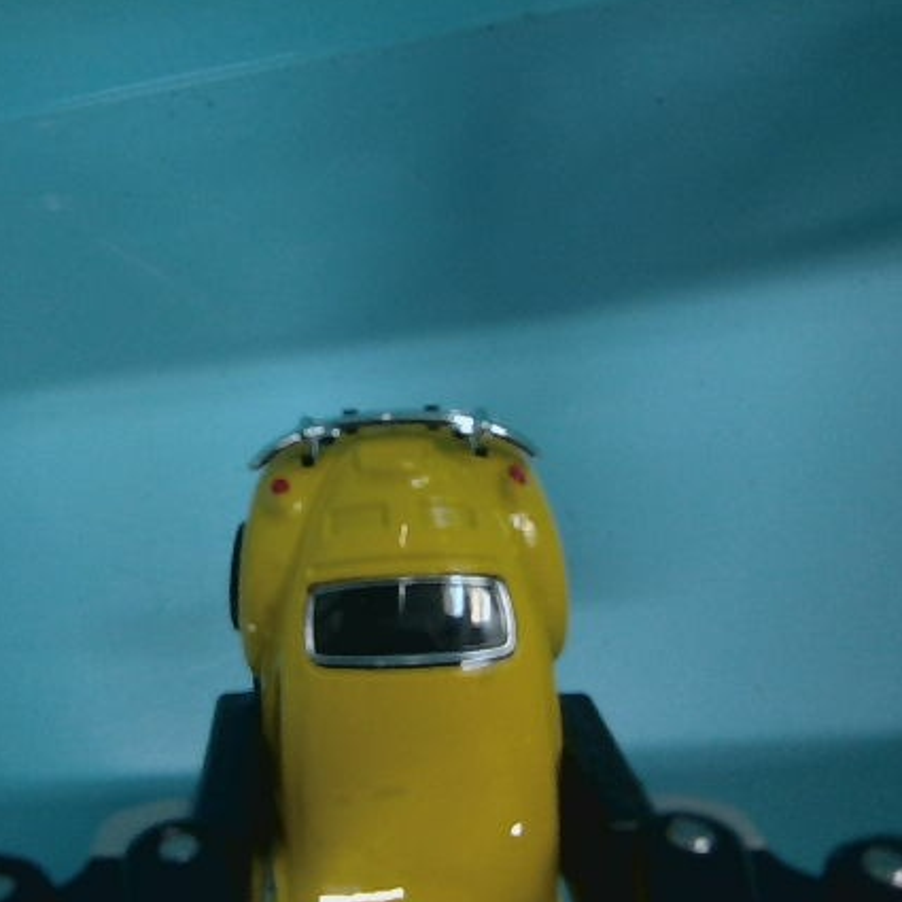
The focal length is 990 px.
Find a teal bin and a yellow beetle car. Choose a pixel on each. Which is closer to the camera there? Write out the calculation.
Teal bin: at (56, 187), depth: about 21.6 cm
Yellow beetle car: at (400, 580), depth: about 12.5 cm
Compare the depths: 12.5 < 21.6
Closer: yellow beetle car
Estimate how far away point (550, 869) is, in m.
0.126
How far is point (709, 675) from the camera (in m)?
0.211
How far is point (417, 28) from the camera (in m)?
0.189
